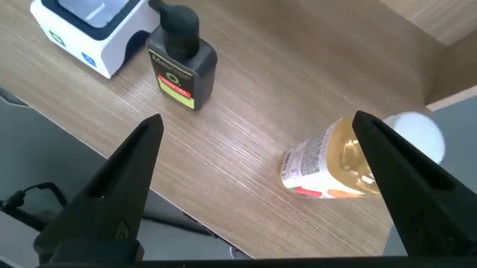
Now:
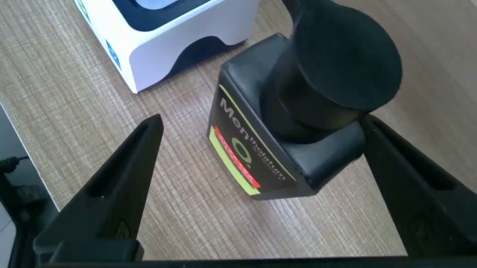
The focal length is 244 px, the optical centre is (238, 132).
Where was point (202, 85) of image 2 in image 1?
[146, 61]
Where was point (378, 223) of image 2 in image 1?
[271, 102]
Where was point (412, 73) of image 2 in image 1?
[267, 11]
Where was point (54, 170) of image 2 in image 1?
[83, 133]
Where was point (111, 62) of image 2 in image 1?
[87, 66]
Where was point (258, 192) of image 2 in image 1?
[192, 100]
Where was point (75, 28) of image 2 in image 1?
[56, 54]
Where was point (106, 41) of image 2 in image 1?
[82, 52]
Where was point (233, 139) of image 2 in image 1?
[167, 74]
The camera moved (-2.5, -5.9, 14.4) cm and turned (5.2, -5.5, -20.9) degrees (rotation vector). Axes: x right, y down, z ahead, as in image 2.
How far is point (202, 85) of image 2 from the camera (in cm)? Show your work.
Same point in image 1: (146, 61)
Lens distortion: small
Corrected for the turn = (146, 61) rotated by (-5.2, 5.5, 20.9) degrees = (199, 63)
Parallax in y = 63 - 85 = -22 px
Pixels from centre = 63 - 132 = -69 px
Depth = (focal length * move down - pixels from centre * move ahead) / parallax = (244 * (-5.9) - (-69) * 14.4) / (-22) = (-1439.6 - (-993.6)) / (-22) = -446 / (-22) = 20.3 cm
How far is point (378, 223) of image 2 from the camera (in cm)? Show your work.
Same point in image 1: (271, 102)
Lens distortion: small
Corrected for the turn = (271, 102) rotated by (-5.2, 5.5, 20.9) degrees = (299, 142)
Parallax in y = 142 - 223 = -81 px
Pixels from centre = 142 - 132 = 10 px
Depth = (focal length * move down - pixels from centre * move ahead) / parallax = (244 * (-5.9) - 10 * 14.4) / (-81) = (-1439.6 - 144) / (-81) = -1583.6 / (-81) = 19.6 cm
